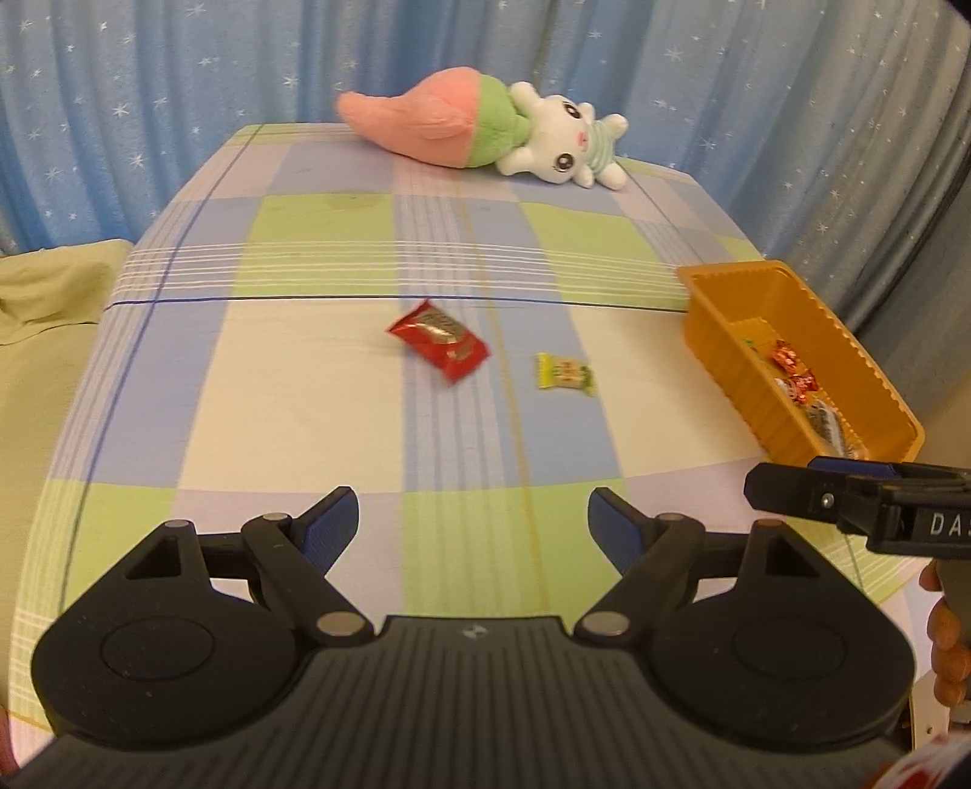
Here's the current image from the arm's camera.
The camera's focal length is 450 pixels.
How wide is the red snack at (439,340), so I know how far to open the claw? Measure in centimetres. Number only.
3.6
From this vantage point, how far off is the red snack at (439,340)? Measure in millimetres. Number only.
312
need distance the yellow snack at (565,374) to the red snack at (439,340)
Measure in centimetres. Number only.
9.8
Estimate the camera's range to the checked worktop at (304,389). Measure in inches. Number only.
11.8
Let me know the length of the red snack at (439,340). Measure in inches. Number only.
2.5
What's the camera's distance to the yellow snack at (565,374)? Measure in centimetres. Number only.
33.6
